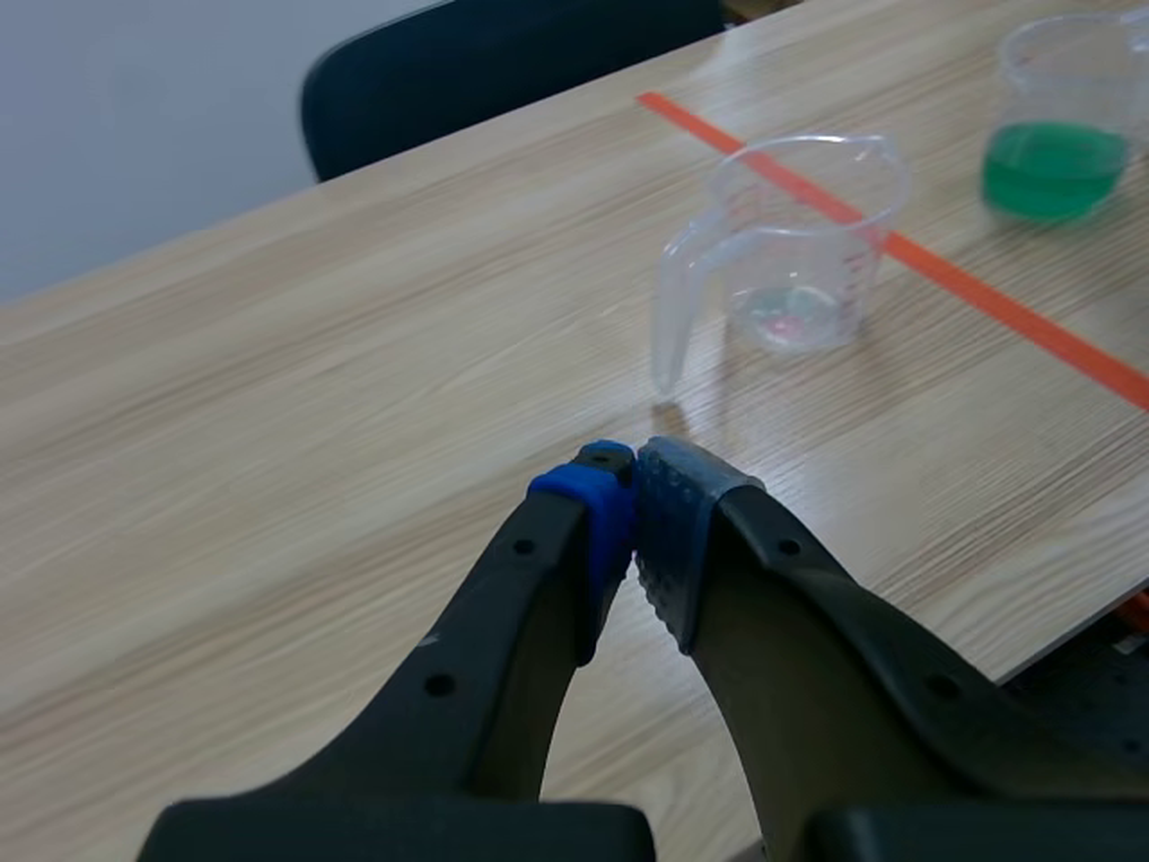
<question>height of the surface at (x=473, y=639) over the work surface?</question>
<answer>Roughly 0.204 m.</answer>
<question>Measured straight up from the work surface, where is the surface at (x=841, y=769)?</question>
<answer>Roughly 0.189 m.</answer>
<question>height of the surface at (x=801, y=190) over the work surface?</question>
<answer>Roughly 0.061 m.</answer>
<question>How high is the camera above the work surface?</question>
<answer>Roughly 0.272 m.</answer>
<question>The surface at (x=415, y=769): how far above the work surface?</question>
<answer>Roughly 0.212 m.</answer>
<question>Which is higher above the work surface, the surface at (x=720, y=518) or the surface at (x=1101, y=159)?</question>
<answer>The surface at (x=720, y=518).</answer>
